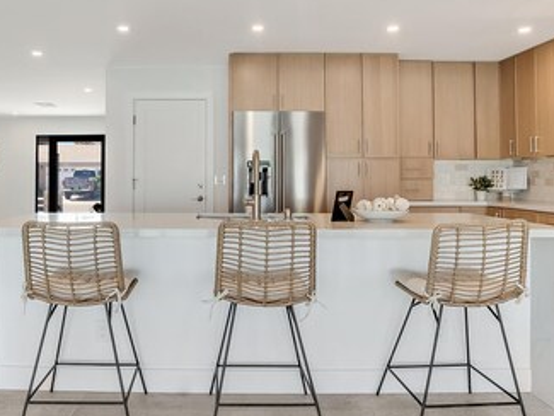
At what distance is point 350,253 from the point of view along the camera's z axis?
2.84 m

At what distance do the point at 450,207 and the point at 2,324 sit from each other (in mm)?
4392

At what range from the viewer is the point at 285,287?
228 centimetres

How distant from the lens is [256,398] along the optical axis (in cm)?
276

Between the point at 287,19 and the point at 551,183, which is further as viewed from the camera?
the point at 551,183

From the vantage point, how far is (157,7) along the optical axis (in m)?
3.86

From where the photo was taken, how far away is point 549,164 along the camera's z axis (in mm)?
5631

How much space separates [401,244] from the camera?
9.54 ft

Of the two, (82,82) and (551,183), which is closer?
(551,183)

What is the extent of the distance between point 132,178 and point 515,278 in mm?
4343

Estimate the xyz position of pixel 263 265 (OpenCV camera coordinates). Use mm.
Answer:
(-70, 253, 2374)

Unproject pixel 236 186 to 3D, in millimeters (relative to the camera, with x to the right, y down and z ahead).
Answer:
(-430, -220, 5313)

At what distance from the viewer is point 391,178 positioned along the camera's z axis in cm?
554

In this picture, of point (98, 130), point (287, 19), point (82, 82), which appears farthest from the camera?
point (98, 130)

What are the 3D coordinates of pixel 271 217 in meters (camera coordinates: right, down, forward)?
(-0.04, 0.05, 3.25)

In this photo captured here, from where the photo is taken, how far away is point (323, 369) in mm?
2850

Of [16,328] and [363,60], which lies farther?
[363,60]

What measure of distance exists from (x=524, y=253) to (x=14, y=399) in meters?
2.53

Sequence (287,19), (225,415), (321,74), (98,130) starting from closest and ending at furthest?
(225,415), (287,19), (321,74), (98,130)

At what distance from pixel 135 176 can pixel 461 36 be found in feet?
11.7

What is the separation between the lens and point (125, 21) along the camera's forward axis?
4171 mm

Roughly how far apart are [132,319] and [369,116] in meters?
3.57

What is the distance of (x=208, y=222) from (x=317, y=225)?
1.89 ft
